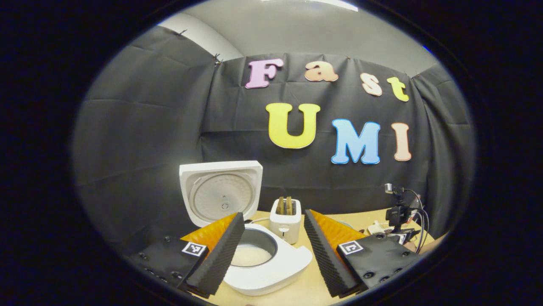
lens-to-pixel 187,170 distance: 28.6 centimeters
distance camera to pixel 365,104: 75.0 centimeters
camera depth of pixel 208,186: 34.3 centimeters
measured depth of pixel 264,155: 89.9 centimeters
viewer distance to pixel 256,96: 91.7 centimeters
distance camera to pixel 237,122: 92.5 centimeters
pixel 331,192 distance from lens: 82.4 centimeters
